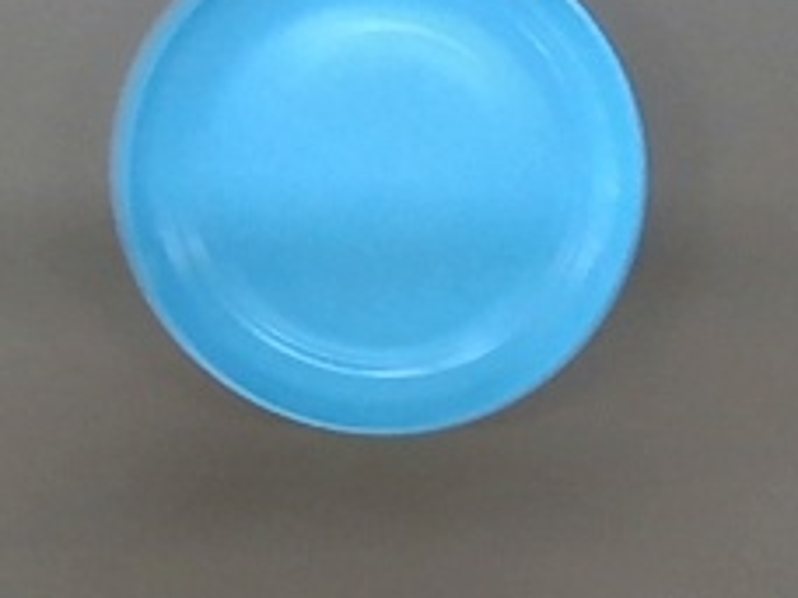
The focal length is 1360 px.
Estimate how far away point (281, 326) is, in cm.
53.6
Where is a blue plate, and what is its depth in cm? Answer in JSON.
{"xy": [376, 127], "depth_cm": 52.0}
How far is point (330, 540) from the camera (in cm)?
56.7
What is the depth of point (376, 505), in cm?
56.3
